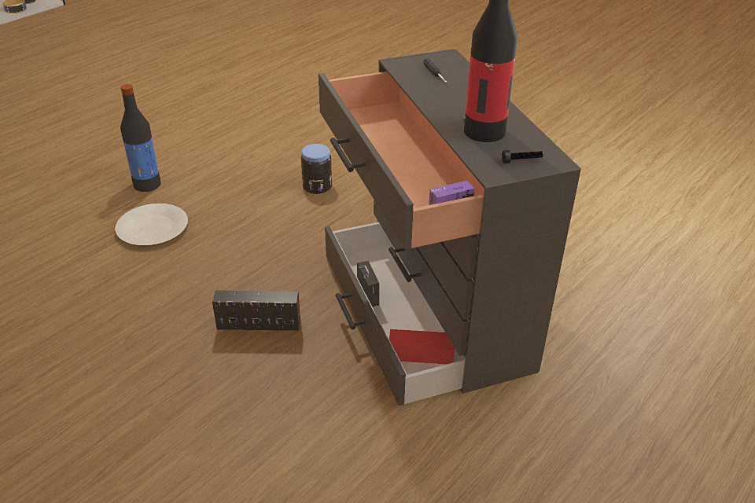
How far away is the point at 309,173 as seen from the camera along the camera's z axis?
208.7 centimetres

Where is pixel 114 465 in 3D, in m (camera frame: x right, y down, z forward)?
(-0.489, 0.398, 1.424)

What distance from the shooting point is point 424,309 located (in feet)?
5.758

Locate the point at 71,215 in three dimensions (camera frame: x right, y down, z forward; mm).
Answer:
(-816, -95, 2042)

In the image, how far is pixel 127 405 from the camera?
153.7cm

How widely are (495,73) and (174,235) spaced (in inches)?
39.84

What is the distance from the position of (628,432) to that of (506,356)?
0.274 metres

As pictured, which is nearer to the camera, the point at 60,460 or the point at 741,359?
the point at 60,460

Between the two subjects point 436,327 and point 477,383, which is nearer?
point 477,383

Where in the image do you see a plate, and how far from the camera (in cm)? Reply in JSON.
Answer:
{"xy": [151, 224], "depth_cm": 200.8}

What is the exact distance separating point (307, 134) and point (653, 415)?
1.344 metres

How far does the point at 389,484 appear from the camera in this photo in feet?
4.586

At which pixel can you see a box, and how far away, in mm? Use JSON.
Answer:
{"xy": [369, 282], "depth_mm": 1719}

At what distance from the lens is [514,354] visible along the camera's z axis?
1.549m

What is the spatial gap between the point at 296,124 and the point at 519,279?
1234 mm

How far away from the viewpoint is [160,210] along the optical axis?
2.048 meters

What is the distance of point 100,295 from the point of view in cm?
179.3

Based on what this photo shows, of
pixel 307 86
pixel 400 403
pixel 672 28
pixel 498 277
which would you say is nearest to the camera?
pixel 498 277

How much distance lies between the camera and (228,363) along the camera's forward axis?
162.9 cm
